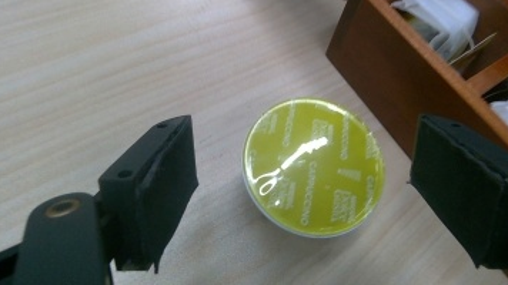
The width across the yellow-green Dolce Gusto cappuccino capsule works out to 5.1 centimeters.
